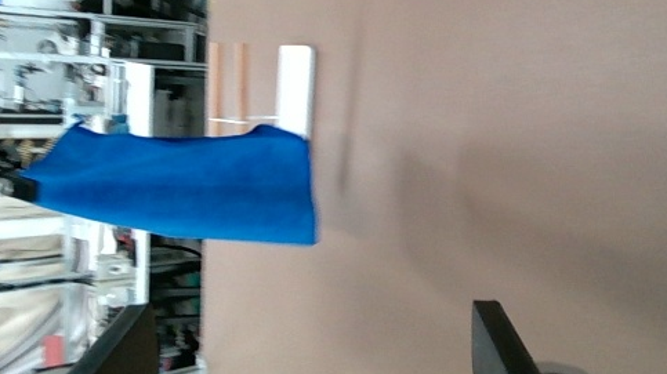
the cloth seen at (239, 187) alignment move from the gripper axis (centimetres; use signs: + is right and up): -10, -6
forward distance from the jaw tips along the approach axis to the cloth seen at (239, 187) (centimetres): 41
